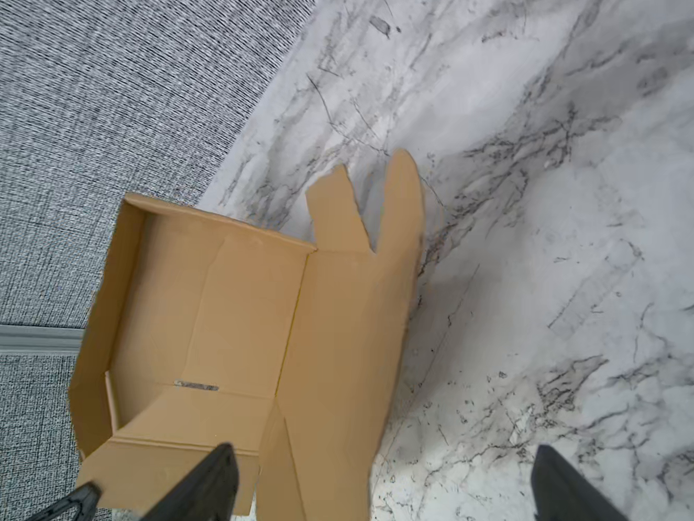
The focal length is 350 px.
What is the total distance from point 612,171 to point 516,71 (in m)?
0.10

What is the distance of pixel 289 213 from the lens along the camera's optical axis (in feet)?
1.35

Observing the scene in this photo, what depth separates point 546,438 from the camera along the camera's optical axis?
178 mm

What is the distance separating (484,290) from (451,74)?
16.6cm

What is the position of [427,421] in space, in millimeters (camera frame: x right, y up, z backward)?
(56, -102, -233)

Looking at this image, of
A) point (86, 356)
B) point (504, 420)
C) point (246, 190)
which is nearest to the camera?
point (504, 420)

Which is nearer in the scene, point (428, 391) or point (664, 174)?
point (664, 174)

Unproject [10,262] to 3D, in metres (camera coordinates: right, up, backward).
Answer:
(-0.581, -0.004, -0.688)

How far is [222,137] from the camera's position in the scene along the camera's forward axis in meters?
0.61

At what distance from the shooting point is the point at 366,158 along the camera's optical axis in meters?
0.33

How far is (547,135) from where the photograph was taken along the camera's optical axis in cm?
20.7

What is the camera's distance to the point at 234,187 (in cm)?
53.5

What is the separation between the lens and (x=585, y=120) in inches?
7.56

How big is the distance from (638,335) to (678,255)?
0.131 ft

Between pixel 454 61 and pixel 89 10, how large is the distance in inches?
17.75

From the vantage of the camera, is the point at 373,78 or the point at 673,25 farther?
the point at 373,78

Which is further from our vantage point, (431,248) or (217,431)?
(217,431)

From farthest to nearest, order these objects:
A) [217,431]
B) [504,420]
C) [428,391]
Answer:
1. [217,431]
2. [428,391]
3. [504,420]

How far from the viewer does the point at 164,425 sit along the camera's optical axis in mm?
336

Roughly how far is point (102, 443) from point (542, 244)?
1.253 feet

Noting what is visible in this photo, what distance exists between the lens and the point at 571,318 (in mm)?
179

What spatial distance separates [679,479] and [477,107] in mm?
230

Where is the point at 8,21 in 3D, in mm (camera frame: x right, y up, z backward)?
(-381, 255, -452)
